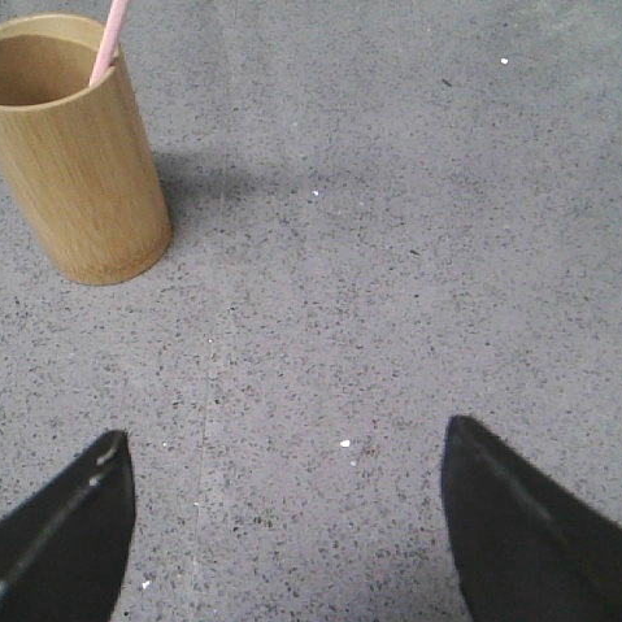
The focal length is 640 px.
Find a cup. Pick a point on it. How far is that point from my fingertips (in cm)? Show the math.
Where the fingertips would meet: pixel (299, 472), depth ≈ 11.7 cm
Cup: pixel (66, 139), depth ≈ 29.6 cm
Ahead = object depth - fingertip depth = 29.6 - 11.7 = 17.9 cm
Right of the fingertips ≈ -10.2 cm
Down from the fingertips ≈ -10.4 cm
Distance = sqrt(ahead^2 + right^2 + down^2) = sqrt(17.9^2 + (-10.2)^2 + (-10.4)^2) = 23.1 cm
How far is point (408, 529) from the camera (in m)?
0.295
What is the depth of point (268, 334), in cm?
36.2
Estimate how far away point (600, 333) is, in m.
0.352
